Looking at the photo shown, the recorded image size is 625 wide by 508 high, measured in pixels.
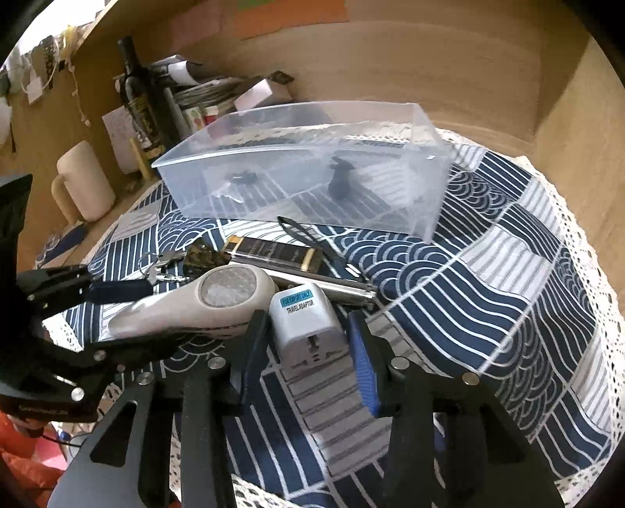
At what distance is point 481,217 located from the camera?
18.1 centimetres

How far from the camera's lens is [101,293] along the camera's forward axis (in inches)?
5.06

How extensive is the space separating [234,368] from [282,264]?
0.317 feet

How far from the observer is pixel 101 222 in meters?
0.32

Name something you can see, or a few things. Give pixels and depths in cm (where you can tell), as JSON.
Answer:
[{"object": "clear plastic box", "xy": [313, 164]}, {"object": "white travel adaptor", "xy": [305, 324], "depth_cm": 10.8}, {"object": "dark bottle", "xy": [137, 94], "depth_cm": 24.1}, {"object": "metal pen", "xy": [332, 287], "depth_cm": 14.6}, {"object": "cream mug", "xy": [82, 184]}]

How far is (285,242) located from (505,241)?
19.3 cm

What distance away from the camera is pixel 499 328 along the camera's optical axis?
11.3cm

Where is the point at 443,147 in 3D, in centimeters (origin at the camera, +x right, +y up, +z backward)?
(9.0, 7.2, -12.7)

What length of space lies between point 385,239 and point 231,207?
0.447ft

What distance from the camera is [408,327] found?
13.2 centimetres

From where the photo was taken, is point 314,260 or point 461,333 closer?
point 461,333

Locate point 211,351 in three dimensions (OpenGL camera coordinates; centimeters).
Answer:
(-6.0, -5.9, -13.9)

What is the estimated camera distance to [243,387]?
73mm

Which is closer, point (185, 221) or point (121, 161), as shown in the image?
point (185, 221)

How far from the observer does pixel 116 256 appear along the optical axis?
0.709ft

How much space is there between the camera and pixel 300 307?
0.12 m

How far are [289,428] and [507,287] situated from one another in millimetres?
173
